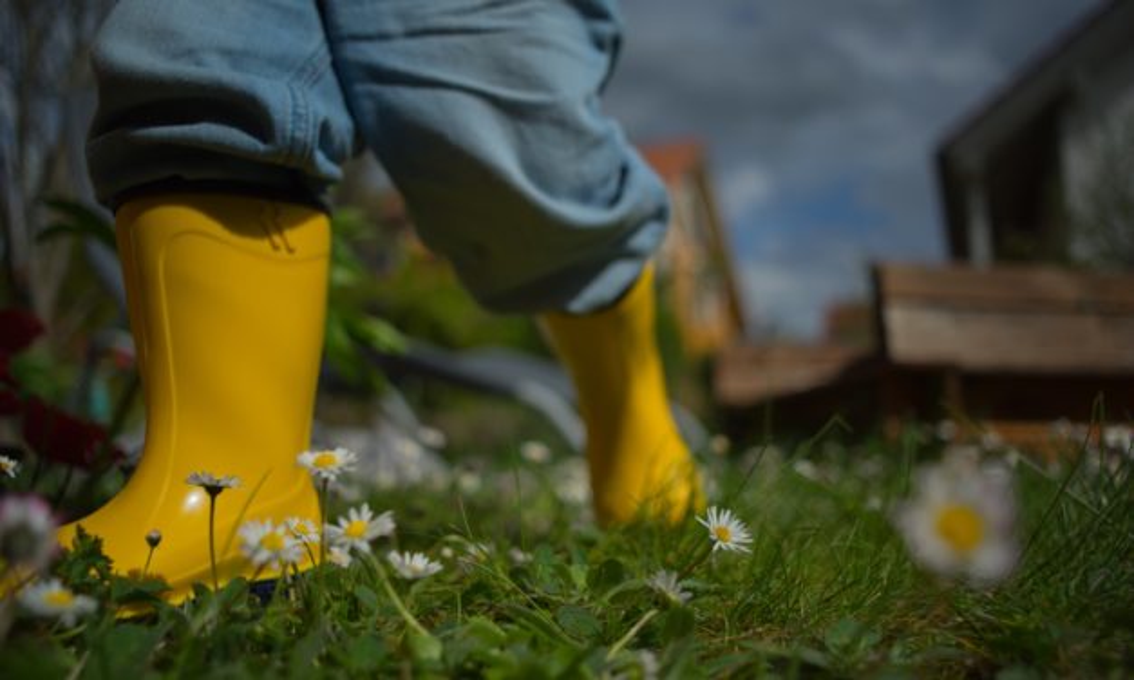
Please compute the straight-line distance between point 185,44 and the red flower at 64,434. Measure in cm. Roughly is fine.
27 centimetres.
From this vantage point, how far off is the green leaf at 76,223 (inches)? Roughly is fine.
43 inches.
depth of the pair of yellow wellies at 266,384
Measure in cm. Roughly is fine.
81 centimetres.
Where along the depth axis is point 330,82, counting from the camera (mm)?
848 millimetres.
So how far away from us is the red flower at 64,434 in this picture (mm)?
891 millimetres.
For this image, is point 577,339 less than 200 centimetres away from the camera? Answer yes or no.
Yes.
